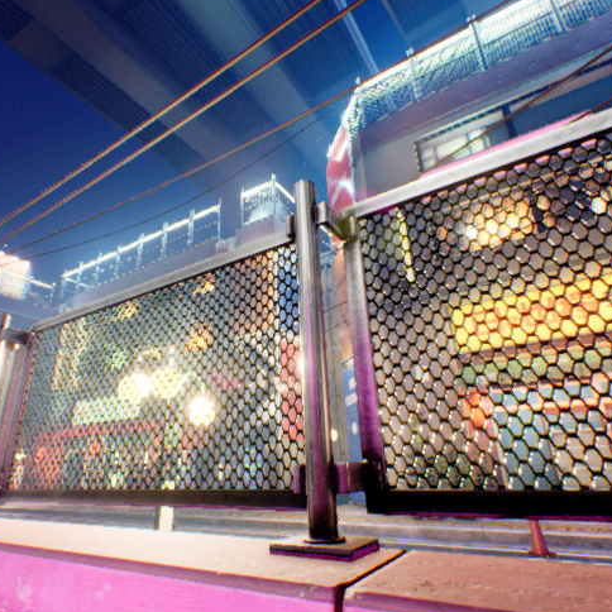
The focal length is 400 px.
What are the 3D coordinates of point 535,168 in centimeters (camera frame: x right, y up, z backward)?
(632, 381, -1154)

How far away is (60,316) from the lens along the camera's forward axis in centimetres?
272

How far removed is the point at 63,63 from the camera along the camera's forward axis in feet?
83.9

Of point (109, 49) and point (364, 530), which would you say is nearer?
point (364, 530)

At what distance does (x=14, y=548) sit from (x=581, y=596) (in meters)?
1.74

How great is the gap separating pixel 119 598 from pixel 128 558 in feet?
0.31

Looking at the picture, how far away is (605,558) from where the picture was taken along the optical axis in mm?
6560

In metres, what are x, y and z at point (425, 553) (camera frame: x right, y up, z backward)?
(0.33, -0.69, -1.16)

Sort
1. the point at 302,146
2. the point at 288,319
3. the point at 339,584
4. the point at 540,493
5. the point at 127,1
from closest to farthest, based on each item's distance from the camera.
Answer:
the point at 339,584 < the point at 540,493 < the point at 288,319 < the point at 127,1 < the point at 302,146

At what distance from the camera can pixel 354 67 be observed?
2732 cm

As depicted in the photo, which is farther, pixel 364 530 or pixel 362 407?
pixel 364 530

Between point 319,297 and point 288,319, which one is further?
point 288,319

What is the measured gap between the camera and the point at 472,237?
12.5 metres

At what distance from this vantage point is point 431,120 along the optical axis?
1374 centimetres

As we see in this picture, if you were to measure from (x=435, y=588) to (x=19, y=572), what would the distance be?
4.61 ft

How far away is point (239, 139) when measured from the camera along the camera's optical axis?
1257 inches

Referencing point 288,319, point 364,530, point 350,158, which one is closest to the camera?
point 364,530

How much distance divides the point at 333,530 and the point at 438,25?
2886cm

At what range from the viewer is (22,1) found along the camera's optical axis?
66.9 ft

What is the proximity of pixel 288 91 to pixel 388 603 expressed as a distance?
2985 centimetres

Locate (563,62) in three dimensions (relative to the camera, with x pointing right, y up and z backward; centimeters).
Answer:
(739, 704, -1205)

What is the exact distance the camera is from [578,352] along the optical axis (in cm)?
980

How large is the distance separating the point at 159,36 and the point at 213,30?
13.4ft
